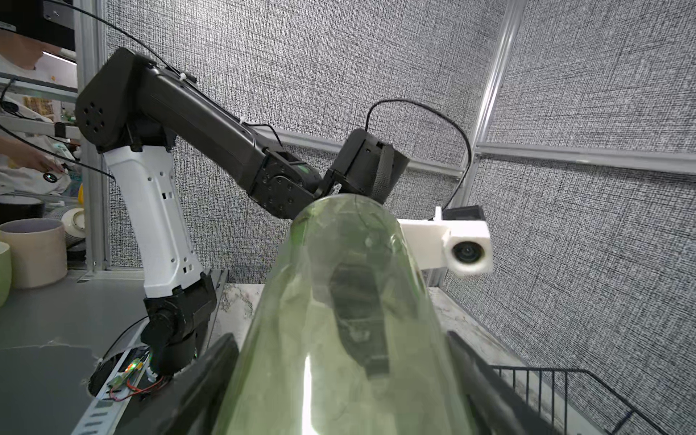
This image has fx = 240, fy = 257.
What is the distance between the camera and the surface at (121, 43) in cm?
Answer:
~52.5 cm
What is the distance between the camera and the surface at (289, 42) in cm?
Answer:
~61.7 cm
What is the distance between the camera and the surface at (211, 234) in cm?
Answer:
~67.6 cm
